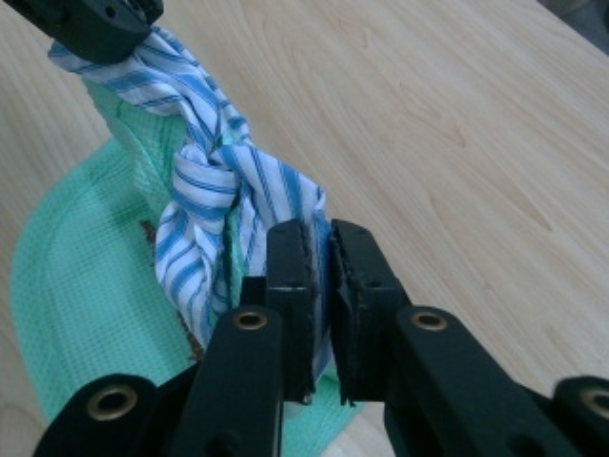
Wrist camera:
What's the distance from my viewpoint to the knot at (212, 176) in centimeters? Tell me briefly.
Answer:
It's 9.8 cm away.
Give the depth of the point at (56, 368) relative to the camera. (Unit: centimeters) Tell me briefly.
Answer:
Close to 16.3 cm.
What depth would a depth sensor at the camera report for the point at (421, 33) in centimeters? Tell me briefly.
Answer:
I'd estimate 31.7 cm.
Compute the depth of the point at (451, 40) in camera coordinates. (Unit: centimeters) Tell me briefly.
Answer:
The depth is 31.9 cm.
Of the two, the point at (575, 39) and the point at (294, 67), which is closest to the camera? Tell me briefly.
Answer:
Should be the point at (294, 67).
